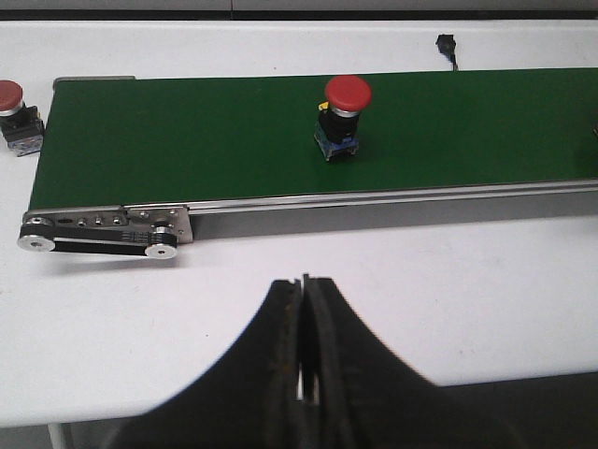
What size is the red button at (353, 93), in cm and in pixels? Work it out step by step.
Real size ≈ 3.7 cm
Edge pixels: (325, 93), (371, 93)
Size in the image = 371 - 325 = 46 px
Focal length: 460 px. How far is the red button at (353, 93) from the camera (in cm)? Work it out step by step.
Depth = focal length × real size / size in the image = 460 × 3.7 / 46 = 37.0 cm
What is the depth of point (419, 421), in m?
0.061
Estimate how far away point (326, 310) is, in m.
0.100
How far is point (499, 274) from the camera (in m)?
0.451
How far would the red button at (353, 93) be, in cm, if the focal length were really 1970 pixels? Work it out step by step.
Depth = focal length × real size / size in the image = 1970 × 3.7 / 46 = 158.5 cm
